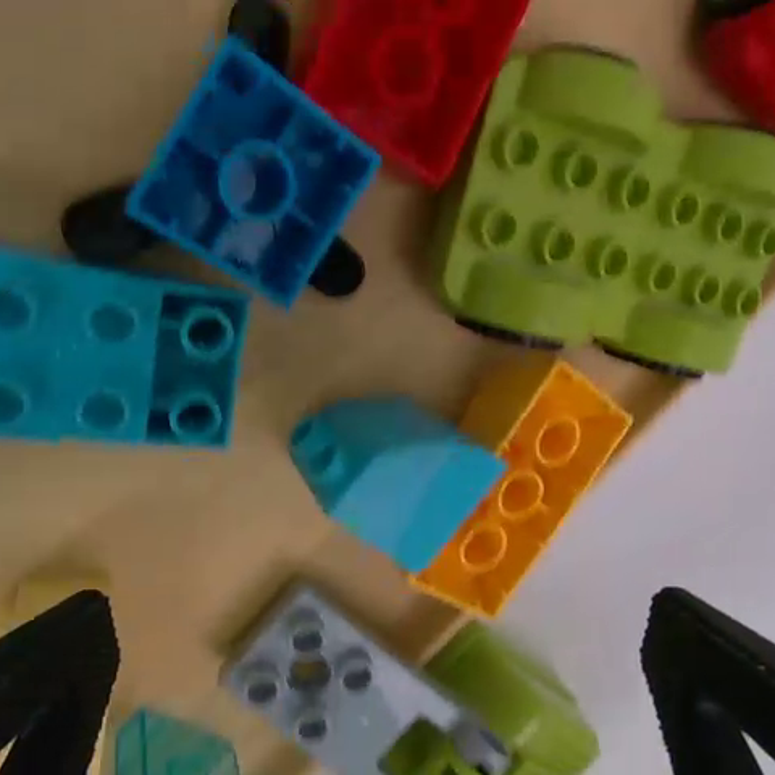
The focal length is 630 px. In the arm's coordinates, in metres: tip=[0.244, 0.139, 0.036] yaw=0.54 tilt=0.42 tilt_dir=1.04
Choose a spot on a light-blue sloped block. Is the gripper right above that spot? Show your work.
Light-blue sloped block: at (402, 475)
Going straight down, the gripper lands at: (306, 500)
Offset right in the image ~ 0.020 m
Offset up in the image ~ 0.006 m
Image right, in the arm's axes = (cos(yaw), sin(yaw)) = (cos(0.54), sin(0.54)) = (0.858, 0.514)
Image up, in the arm's axes = (-sin(yaw), cos(yaw)) = (-0.514, 0.858)
Move = offset right * image right + offset up * image up = 0.020 * (0.858, 0.514) + 0.006 * (-0.514, 0.858) = (0.014, 0.015) m
Goal = tip + move = (0.244, 0.139) + (0.014, 0.015) = (0.258, 0.154) m
Distance to move = sqrt(0.014**2 + 0.015**2) = 0.021 m
Lined up (within 0.02 m)? 0.021 >= 0.02, so no
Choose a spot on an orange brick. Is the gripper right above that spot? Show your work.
Orange brick: at (548, 469)
Going straight down, the gripper lands at: (306, 500)
Offset right in the image ~ 0.065 m
Offset up in the image ~ -0.004 m
Image right, in the arm's axes = (cos(yaw), sin(yaw)) = (cos(0.54), sin(0.54)) = (0.858, 0.514)
Image up, in the arm's axes = (-sin(yaw), cos(yaw)) = (-0.514, 0.858)
Move = offset right * image right + offset up * image up = 0.065 * (0.858, 0.514) + (-0.004) * (-0.514, 0.858) = (0.058, 0.030) m
Goal = tip + move = (0.244, 0.139) + (0.058, 0.030) = (0.302, 0.169) m
Distance to move = sqrt(0.058**2 + 0.030**2) = 0.065 m
Lined up (within 0.02 m)? 0.065 >= 0.02, so no
